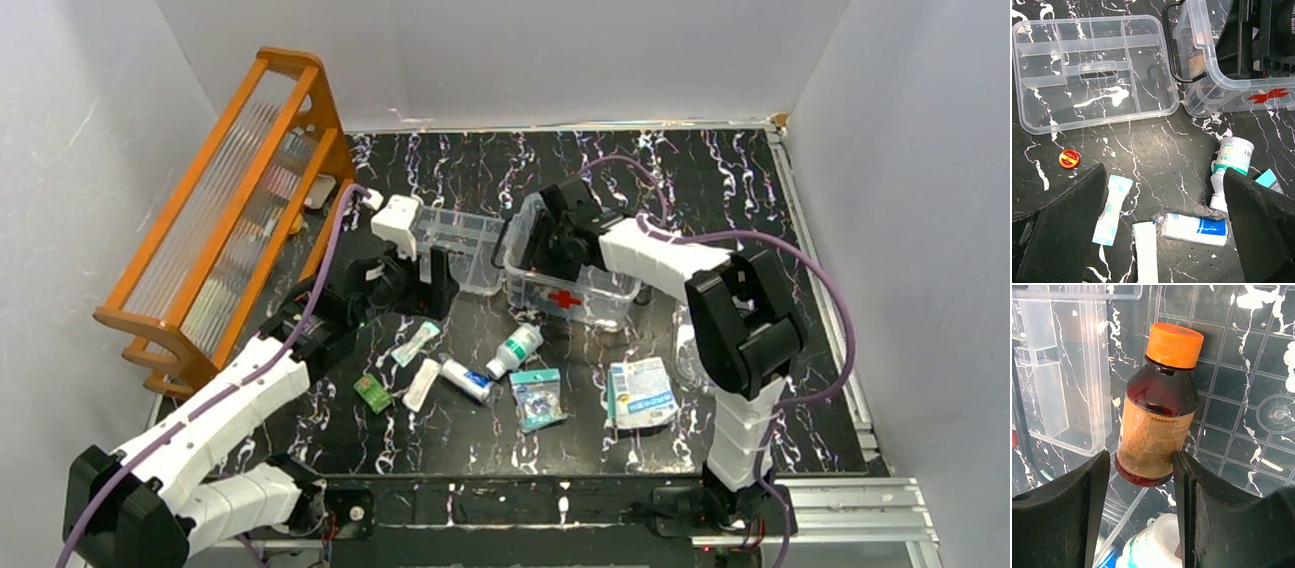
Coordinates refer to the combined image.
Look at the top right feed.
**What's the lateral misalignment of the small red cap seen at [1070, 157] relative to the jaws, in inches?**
4.8 to the left

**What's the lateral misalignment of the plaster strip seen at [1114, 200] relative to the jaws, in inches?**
2.6 to the left

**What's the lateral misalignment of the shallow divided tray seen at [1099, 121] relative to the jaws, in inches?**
3.3 to the left

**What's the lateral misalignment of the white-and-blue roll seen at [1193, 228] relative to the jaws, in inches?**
1.4 to the right

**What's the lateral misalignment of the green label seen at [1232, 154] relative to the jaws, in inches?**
3.5 to the right

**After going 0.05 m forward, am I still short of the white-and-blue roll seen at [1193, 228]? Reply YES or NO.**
NO

